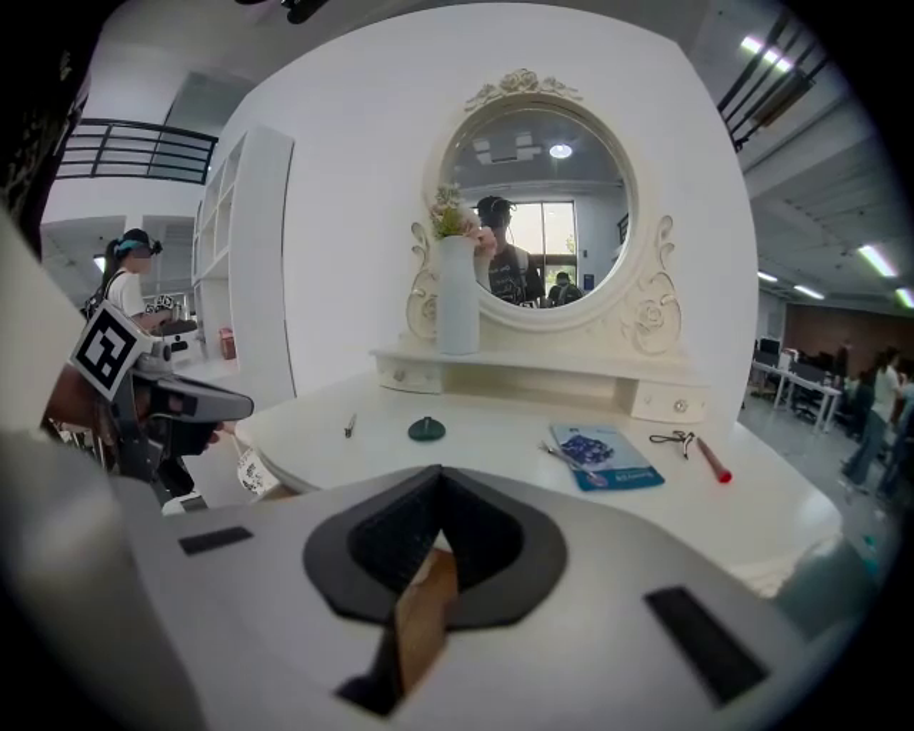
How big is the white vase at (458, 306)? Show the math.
True span ≈ 23.4 cm
Endpoints: (458, 237), (458, 354)
Span in pixels = 354 − 237 = 117 px
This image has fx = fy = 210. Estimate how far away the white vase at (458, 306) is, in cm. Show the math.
Distance from the camera = focal length × true span ÷ span in pixels = 210 × 23.4 ÷ 117 = 42.0 cm
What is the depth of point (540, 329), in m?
0.451
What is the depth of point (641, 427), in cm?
28.3
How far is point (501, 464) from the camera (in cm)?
24.5
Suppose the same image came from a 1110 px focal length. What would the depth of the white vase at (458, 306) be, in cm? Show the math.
Distance from the camera = focal length × true span ÷ span in pixels = 1110 × 23.4 ÷ 117 = 222.0 cm
